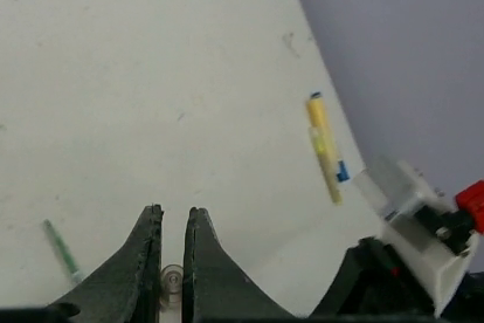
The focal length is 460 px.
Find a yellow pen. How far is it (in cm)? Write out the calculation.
Position in the image: (322, 135)
Endpoints: (310, 98), (341, 199)
Size in the image = sqrt((341 - 310)^2 + (199 - 98)^2) = 106 px
Physical size ≈ 16.0 cm
Depth = focal length * physical size / size in the image = 460 * 16.0 / 106 = 69.4 cm
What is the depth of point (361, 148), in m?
0.82
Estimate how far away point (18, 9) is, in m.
0.40
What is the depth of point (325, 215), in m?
0.64
